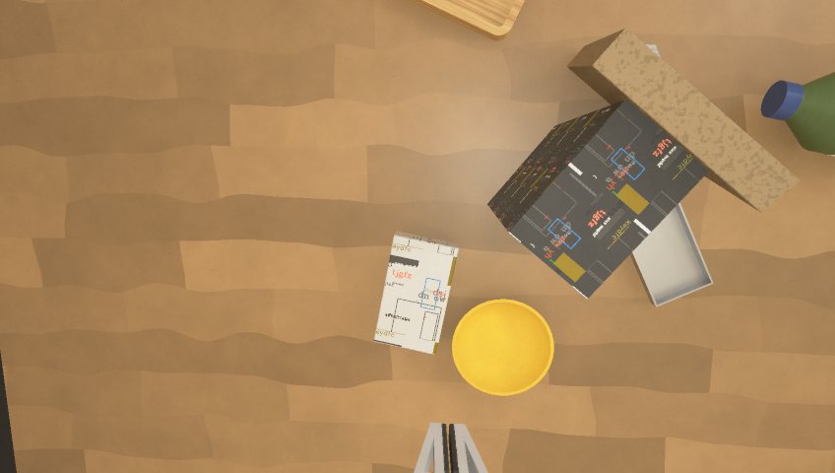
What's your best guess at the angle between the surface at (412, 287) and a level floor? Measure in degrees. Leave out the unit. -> 0
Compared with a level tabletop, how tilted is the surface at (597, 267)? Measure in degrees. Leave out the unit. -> 0
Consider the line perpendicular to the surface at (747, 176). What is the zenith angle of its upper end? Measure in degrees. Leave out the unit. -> 13
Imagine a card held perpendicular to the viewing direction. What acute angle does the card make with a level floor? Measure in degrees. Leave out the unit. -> 10
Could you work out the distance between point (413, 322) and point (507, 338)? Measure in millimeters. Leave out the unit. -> 97
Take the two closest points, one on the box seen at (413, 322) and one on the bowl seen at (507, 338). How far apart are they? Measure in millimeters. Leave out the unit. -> 13
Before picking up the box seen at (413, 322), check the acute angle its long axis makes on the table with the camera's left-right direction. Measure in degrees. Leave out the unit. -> 79
